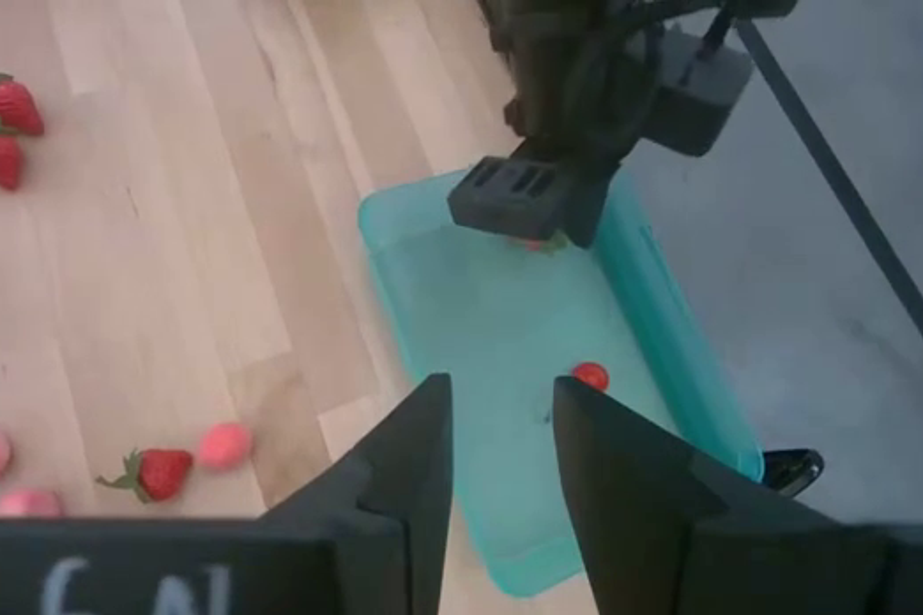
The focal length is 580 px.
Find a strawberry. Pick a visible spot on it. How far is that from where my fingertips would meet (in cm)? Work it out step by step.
Where the fingertips would meet: pixel (494, 413), depth ≈ 10.9 cm
Strawberry: pixel (154, 467), depth ≈ 33.8 cm
Forward = object depth − fingertip depth = 33.8 − 10.9 = 22.9 cm
Right of the fingertips ≈ -17.8 cm
Down from the fingertips ≈ 7.1 cm
Total distance = √(forward² + right² + down²) = √(22.9² + (-17.8)² + 7.1²) = 29.9 cm
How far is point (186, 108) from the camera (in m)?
0.43
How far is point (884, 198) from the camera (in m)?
1.64
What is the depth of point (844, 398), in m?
1.43
